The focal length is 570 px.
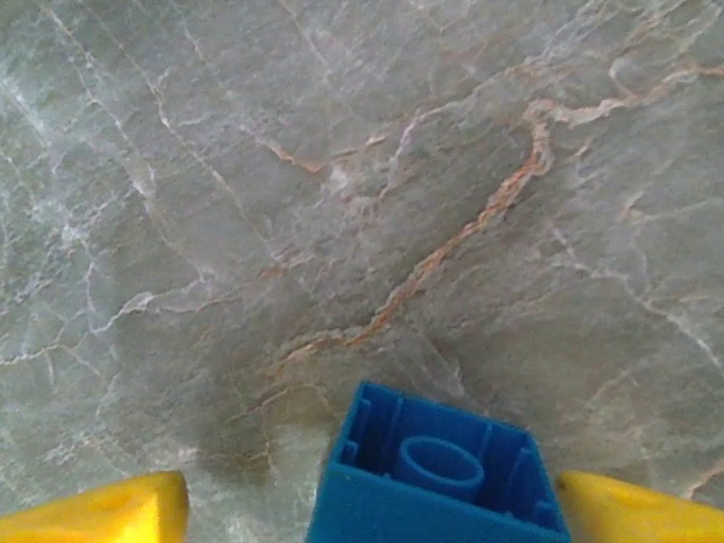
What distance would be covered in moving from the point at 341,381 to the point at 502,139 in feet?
0.162

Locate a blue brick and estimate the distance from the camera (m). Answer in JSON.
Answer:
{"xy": [421, 537], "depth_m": 0.069}

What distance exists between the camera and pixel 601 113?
0.289ft

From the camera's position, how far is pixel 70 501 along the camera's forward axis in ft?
0.256

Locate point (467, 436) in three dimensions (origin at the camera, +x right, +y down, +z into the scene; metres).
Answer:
(0.017, 0.027, 0.090)

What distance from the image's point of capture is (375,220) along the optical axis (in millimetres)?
96

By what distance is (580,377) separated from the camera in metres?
0.094

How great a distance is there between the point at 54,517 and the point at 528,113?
0.294 ft

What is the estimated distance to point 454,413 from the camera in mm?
91

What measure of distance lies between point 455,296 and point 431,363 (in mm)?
12

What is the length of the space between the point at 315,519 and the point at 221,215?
0.175ft

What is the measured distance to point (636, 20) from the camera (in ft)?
0.280

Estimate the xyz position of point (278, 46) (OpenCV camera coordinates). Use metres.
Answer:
(-0.014, -0.037, 0.094)

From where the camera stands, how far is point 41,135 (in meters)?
0.102

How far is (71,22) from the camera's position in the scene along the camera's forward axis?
0.323 feet
